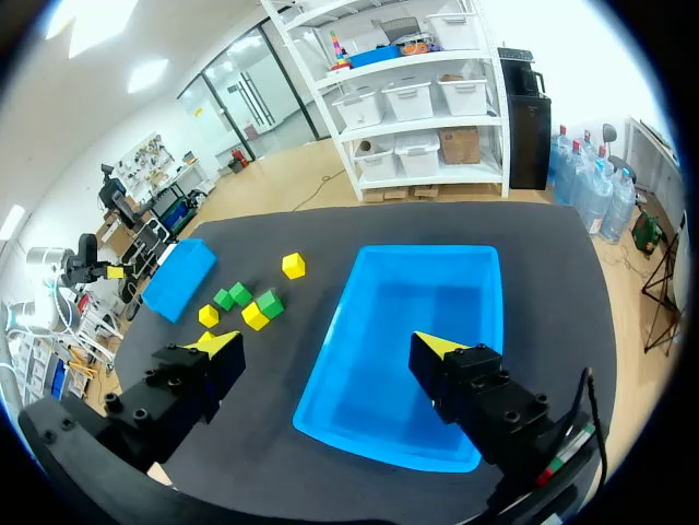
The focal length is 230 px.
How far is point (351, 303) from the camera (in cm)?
25.7
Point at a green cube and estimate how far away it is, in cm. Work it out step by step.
Location: (270, 305)
Edges: (262, 294), (278, 315)
Apparent size = √((278 - 262)² + (315 - 294)²) = 26 px
True size ≈ 4.3 cm
Distance from the camera = focal length · true size / apparent size = 230 · 4.3 / 26 = 38.0 cm
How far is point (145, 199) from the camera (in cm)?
308.7
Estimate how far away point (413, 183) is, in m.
1.469
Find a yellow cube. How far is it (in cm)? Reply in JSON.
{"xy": [292, 263], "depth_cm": 39.7}
